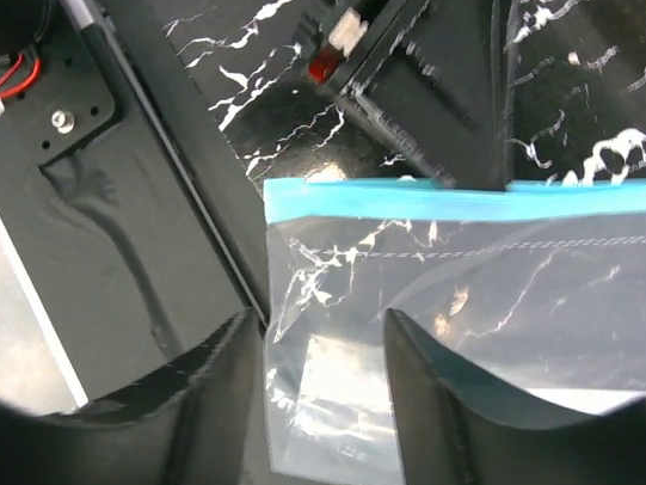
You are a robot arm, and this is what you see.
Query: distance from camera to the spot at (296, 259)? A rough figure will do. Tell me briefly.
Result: The camera sees the spot at (296, 259) at a depth of 28 centimetres.
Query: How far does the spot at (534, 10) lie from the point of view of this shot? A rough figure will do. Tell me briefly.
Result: The spot at (534, 10) appears at a camera distance of 27 centimetres.
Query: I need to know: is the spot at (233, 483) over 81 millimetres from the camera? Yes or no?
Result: Yes.
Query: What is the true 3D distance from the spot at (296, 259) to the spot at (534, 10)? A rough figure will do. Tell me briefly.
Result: The distance separating the spot at (296, 259) and the spot at (534, 10) is roughly 20 centimetres.
